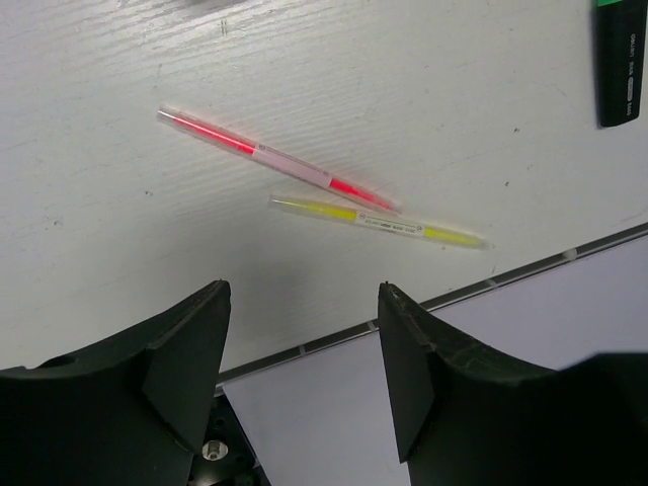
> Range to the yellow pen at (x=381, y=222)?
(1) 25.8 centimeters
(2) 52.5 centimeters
(1)
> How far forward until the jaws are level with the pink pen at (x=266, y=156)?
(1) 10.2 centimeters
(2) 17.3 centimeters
(1)
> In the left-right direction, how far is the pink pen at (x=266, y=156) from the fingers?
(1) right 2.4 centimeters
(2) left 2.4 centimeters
(2)
